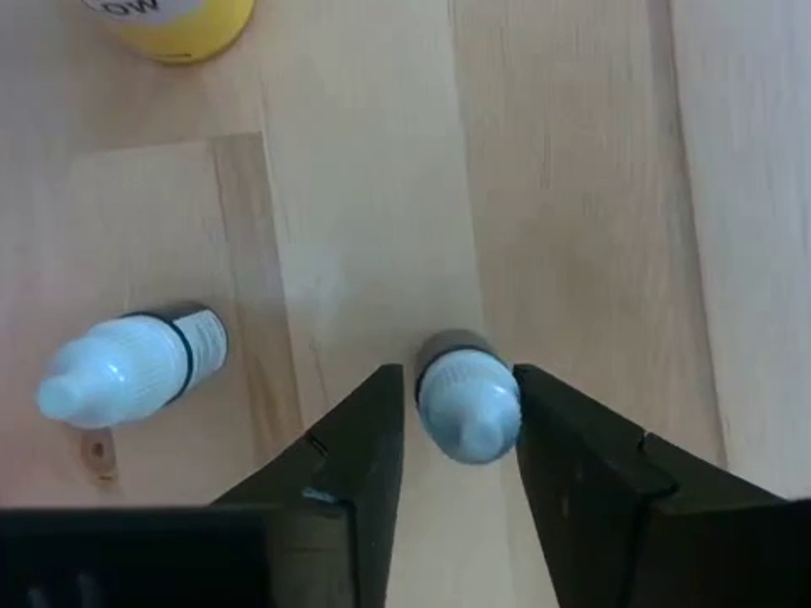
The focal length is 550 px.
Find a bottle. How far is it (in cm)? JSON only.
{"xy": [146, 355], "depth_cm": 8.9}
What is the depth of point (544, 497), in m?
0.092
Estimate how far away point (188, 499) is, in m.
0.128
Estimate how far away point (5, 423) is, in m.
0.125
